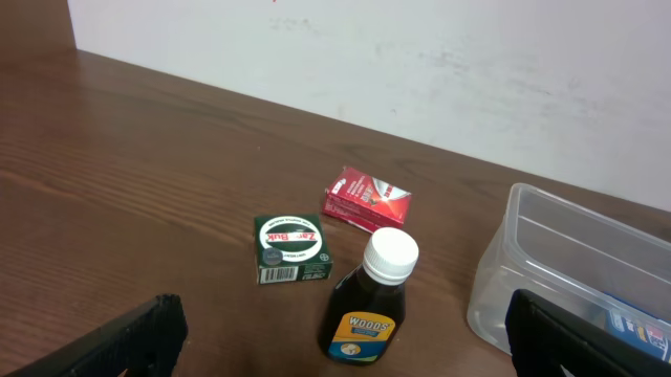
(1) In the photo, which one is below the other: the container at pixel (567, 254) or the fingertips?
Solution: the fingertips
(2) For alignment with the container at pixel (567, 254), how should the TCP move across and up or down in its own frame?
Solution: right 21.2 cm and down 11.9 cm
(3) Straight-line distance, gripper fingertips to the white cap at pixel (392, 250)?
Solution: 10.5 cm
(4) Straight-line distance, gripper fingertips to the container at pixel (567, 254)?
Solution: 30.3 cm
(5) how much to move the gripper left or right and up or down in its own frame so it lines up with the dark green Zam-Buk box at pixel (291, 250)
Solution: left 3.9 cm and down 10.4 cm
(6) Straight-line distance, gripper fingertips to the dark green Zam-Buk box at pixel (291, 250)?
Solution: 20.3 cm
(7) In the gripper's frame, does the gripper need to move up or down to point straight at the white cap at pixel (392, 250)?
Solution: down
